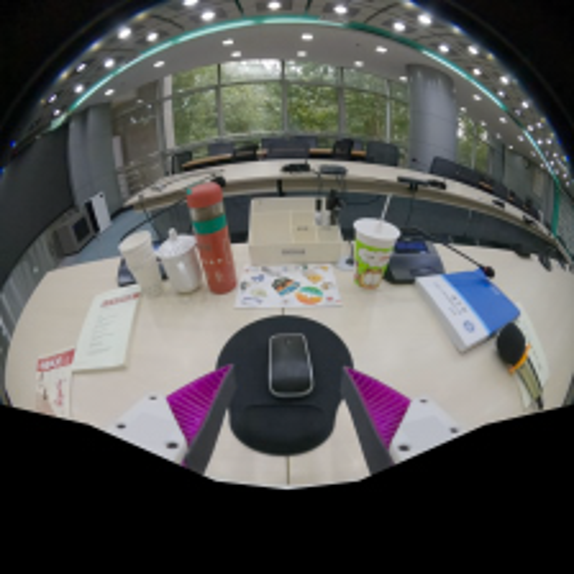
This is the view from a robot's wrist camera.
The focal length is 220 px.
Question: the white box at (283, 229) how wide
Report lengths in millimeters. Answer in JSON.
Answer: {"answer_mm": 224}

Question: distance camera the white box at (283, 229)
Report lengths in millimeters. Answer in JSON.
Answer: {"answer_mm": 544}

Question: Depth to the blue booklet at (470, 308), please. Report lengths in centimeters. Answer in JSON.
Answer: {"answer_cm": 36.2}

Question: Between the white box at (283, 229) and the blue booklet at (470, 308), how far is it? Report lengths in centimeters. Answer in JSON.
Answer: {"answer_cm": 48.6}

